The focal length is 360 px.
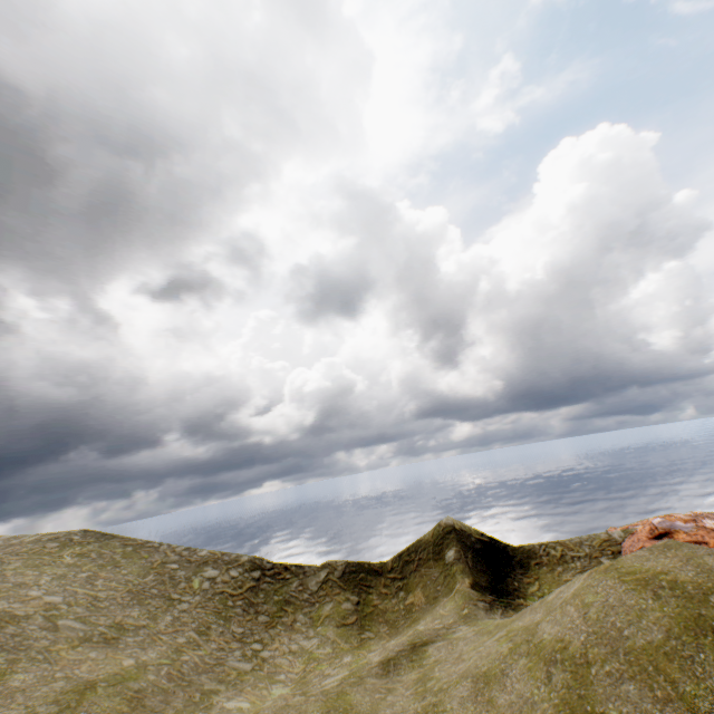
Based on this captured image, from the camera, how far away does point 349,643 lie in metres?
21.5

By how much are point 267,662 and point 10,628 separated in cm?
1201

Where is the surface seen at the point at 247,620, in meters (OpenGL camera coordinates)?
(-7.19, -17.25, -23.34)

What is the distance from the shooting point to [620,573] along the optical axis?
10.0 metres

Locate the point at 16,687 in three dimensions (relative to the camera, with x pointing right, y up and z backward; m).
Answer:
(-11.78, -11.43, -12.34)

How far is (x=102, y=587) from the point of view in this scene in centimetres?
2219

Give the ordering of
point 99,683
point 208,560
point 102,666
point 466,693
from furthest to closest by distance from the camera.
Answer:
1. point 208,560
2. point 102,666
3. point 99,683
4. point 466,693

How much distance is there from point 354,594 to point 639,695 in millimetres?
22484

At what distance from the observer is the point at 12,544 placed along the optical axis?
27766mm

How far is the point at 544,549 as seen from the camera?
27.8m

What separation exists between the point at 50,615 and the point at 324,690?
1473 centimetres

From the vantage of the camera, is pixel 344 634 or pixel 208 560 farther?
pixel 208 560

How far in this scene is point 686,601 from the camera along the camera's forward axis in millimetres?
8227

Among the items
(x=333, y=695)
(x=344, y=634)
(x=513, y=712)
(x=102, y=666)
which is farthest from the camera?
(x=344, y=634)

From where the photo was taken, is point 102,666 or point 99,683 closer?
point 99,683

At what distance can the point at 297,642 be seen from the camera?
21.9 m

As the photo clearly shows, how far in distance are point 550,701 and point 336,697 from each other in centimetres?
758

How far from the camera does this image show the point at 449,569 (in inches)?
993

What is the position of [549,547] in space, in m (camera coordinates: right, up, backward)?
(15.07, -14.89, -27.95)

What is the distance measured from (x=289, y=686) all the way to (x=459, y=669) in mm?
10745

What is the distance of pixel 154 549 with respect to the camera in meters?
28.9

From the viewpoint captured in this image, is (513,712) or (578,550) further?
(578,550)

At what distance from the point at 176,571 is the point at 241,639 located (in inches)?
327
